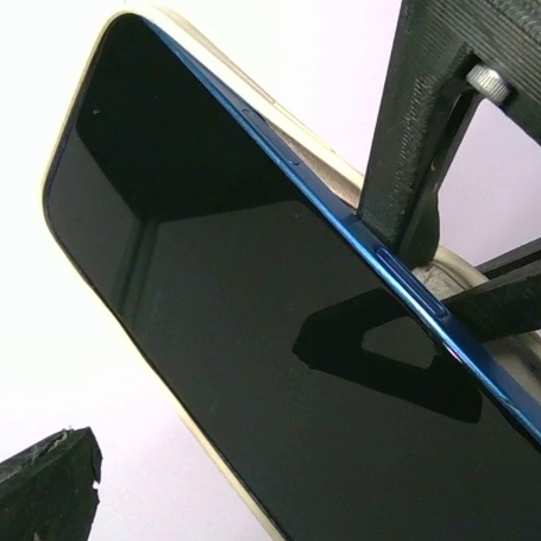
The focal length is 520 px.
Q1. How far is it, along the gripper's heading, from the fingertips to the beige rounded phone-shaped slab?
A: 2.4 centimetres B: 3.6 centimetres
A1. A

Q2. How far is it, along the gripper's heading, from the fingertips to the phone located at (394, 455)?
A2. 0.6 centimetres

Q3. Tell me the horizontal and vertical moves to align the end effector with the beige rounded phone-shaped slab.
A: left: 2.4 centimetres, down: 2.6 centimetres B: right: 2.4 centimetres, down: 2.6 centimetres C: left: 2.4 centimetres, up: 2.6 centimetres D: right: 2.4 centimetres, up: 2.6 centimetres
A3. D

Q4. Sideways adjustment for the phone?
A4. right: 1.2 centimetres

